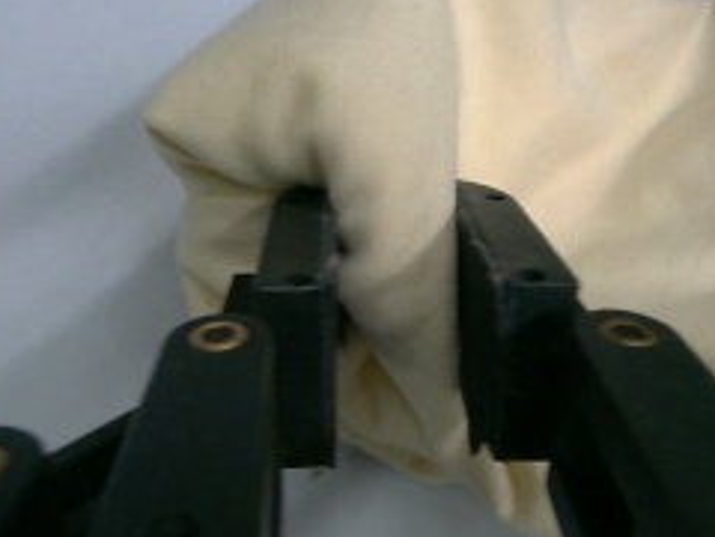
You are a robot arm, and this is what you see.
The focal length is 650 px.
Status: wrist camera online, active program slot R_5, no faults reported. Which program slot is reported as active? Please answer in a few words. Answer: Slot R_5
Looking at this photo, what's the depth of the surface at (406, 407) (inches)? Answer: Around 4.2 in
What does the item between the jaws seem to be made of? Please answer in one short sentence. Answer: It seems to be made of soft woven fabric.
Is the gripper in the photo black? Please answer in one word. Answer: Yes
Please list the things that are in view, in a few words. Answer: Black gripper, cream fabric, pale surface
